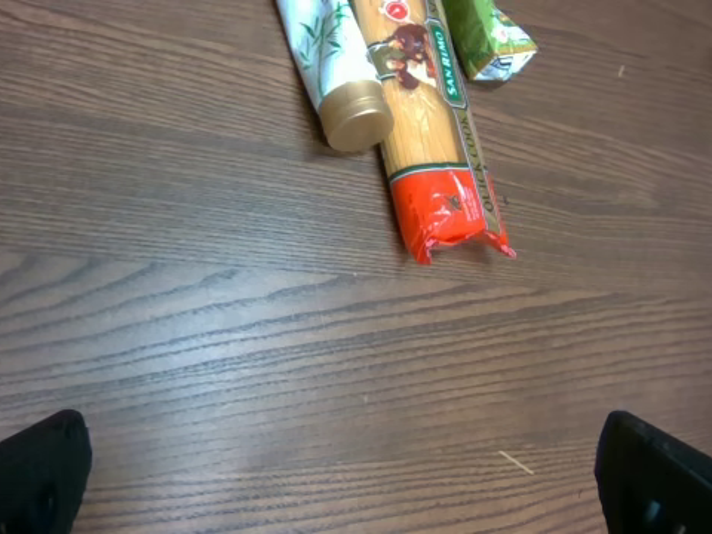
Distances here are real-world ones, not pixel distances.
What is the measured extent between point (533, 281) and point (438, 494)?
0.185 m

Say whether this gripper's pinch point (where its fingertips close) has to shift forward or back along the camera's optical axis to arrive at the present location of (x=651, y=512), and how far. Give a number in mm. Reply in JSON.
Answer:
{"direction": "back", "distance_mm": 20}

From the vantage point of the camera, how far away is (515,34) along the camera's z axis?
40.2 cm

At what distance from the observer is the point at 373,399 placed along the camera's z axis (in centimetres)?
31.6

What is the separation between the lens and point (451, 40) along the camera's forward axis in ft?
1.389

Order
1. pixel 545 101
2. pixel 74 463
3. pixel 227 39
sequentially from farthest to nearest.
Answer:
pixel 545 101, pixel 227 39, pixel 74 463

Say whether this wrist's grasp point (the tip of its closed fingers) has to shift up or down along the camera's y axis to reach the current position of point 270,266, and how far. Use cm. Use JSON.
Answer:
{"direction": "up", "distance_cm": 3.4}

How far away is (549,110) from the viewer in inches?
18.21

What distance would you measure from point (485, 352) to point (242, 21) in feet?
0.988

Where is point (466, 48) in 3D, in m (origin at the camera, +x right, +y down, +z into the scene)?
(0.093, -0.186, 0.412)

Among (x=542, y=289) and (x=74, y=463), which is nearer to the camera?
(x=74, y=463)

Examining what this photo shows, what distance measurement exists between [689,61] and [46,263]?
70.8cm

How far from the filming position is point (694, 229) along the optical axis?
1.675 ft

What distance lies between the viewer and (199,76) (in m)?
0.320

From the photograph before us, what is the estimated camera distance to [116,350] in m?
0.259

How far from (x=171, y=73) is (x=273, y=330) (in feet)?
0.597

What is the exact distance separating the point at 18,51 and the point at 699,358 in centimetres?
59.5

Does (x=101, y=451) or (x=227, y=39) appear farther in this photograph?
(x=227, y=39)

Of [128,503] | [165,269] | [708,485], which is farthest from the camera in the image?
[165,269]

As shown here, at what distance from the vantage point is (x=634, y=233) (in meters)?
0.468

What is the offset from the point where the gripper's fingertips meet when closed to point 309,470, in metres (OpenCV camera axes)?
(-0.023, 0.089, 0.192)

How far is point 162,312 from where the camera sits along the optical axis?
27.4cm

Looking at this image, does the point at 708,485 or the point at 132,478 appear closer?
the point at 708,485

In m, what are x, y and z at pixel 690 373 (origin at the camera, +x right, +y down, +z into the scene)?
(0.307, 0.098, 0.452)

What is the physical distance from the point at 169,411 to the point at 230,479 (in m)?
0.052

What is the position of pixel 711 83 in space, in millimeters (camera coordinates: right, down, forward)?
(433, -224, 601)

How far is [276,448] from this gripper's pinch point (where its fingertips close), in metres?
0.206
